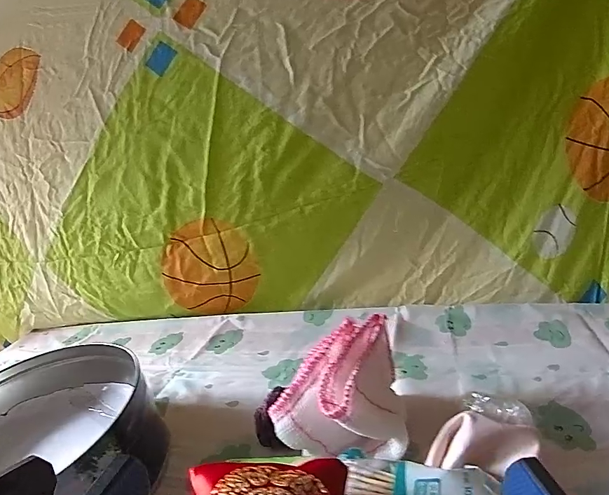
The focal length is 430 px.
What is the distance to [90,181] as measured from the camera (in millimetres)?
575

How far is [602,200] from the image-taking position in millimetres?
448

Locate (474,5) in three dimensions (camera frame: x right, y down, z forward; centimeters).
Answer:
(19.0, -29.7, 42.3)

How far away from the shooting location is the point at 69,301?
2.144 feet

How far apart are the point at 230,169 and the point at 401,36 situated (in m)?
0.262

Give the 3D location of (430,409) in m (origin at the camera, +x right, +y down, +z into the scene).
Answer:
(0.104, 0.130, 0.323)

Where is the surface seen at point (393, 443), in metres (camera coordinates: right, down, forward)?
(0.057, 0.124, 0.252)

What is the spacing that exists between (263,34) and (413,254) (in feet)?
1.096

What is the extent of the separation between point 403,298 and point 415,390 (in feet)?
0.713

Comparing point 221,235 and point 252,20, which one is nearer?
point 252,20

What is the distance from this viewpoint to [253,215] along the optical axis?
54.4cm

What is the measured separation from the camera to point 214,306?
60.6 centimetres

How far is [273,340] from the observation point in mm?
518

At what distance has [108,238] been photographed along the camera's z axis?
0.594 metres

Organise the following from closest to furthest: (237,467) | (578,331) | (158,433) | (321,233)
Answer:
(237,467) → (158,433) → (578,331) → (321,233)

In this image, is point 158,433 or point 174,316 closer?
point 158,433

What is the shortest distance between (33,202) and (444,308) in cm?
64.5

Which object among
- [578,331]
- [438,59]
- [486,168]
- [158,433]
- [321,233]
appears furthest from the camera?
[321,233]

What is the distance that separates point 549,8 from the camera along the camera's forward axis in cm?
40.0

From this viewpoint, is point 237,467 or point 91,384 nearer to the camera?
point 237,467

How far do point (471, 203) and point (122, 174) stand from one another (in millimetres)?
462

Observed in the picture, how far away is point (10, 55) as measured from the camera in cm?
54.9

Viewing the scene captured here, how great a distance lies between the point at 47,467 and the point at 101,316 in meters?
0.581
